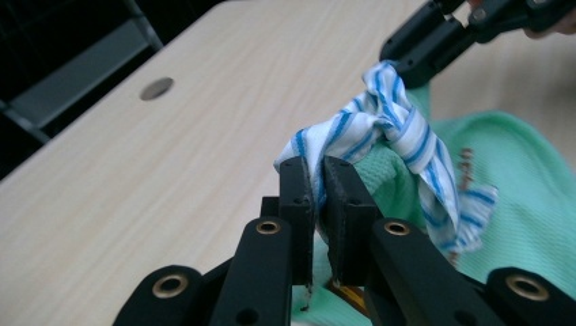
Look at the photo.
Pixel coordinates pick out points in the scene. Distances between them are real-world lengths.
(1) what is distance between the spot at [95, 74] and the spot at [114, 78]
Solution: 26.6 centimeters.
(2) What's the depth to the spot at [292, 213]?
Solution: 7.8 centimeters.
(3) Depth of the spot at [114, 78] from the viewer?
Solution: 174.5 centimeters.
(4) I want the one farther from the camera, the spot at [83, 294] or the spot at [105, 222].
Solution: The spot at [105, 222].
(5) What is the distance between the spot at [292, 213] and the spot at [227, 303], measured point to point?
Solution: 3.3 centimeters.
